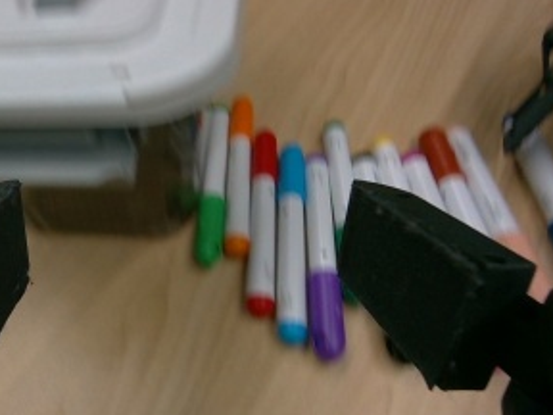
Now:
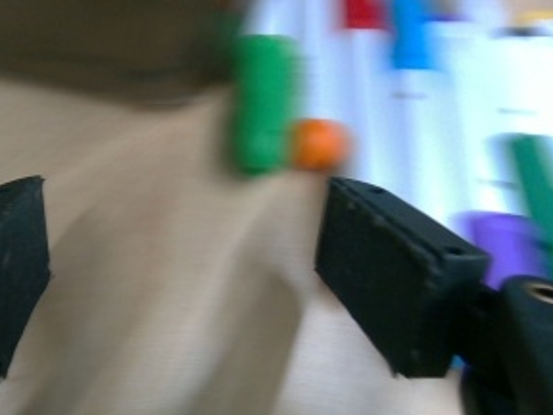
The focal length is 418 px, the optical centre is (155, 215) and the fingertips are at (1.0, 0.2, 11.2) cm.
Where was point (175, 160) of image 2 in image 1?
[173, 263]
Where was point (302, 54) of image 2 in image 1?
[228, 198]
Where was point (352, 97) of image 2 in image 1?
[252, 218]
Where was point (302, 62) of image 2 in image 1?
[228, 202]
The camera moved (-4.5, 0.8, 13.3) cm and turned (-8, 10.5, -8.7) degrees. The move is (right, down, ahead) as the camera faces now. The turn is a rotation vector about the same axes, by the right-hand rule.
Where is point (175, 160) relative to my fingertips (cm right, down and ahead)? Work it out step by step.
Same point in image 1: (173, 263)
Lens distortion: small
With the camera's turn undone = (173, 263) rotated by (8, -10.5, 8.7) degrees = (93, 201)
Parallax in x = 93 - 175 = -82 px
Pixels from centre = 93 - 155 = -62 px
Depth = (focal length * move right - pixels from centre * move ahead) / parallax = (418 * (-4.5) - (-62) * 13.3) / (-82) = (-1881 - (-824.6)) / (-82) = -1056.4 / (-82) = 12.9 cm
Right of the camera = (x - centre x) * depth / focal length = (175 - 155) * 12.9 / 418 = 0.6 cm
Down from the camera = (y - centre y) * depth / focal length = (160 - 215) * 12.9 / 418 = -1.7 cm
Offset = (right, down, depth) - fingertips = (0.6, -1.7, 12.9) - (1.0, 0.2, 11.2) = (-0.4, -1.9, 1.7) cm
Between the fingers? no
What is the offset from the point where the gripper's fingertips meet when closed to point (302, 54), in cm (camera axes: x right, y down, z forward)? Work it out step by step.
Same point in image 1: (228, 198)
Lens distortion: small
With the camera's turn undone = (228, 198) rotated by (8, -10.5, 8.7) degrees = (157, 145)
Parallax in x = 157 - 302 = -145 px
Pixels from centre = 157 - 155 = 2 px
Depth = (focal length * move right - pixels from centre * move ahead) / parallax = (418 * (-4.5) - 2 * 13.3) / (-145) = (-1881 - 26.6) / (-145) = -1907.6 / (-145) = 13.2 cm
Right of the camera = (x - centre x) * depth / focal length = (302 - 155) * 13.2 / 418 = 4.6 cm
Down from the camera = (y - centre y) * depth / focal length = (54 - 215) * 13.2 / 418 = -5.1 cm
Offset = (right, down, depth) - fingertips = (4.6, -5.1, 13.2) - (1.0, 0.2, 11.2) = (3.6, -5.3, 2.0) cm
Between the fingers? no
